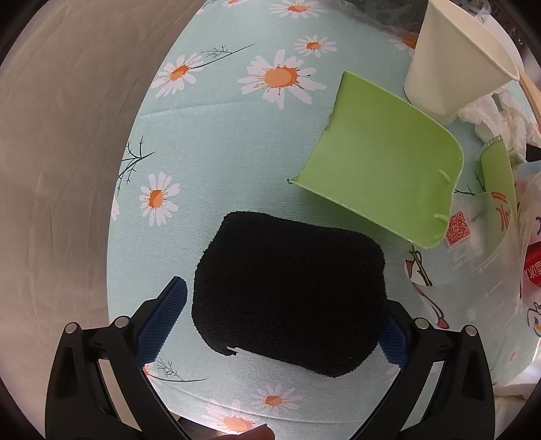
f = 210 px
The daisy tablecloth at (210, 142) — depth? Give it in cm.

13.7 centimetres

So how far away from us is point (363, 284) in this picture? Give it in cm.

7.4 centimetres

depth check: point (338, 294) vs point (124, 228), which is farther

Point (124, 228)

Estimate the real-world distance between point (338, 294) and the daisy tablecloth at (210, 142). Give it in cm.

12.5 centimetres

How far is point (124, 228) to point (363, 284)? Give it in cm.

17.3 centimetres

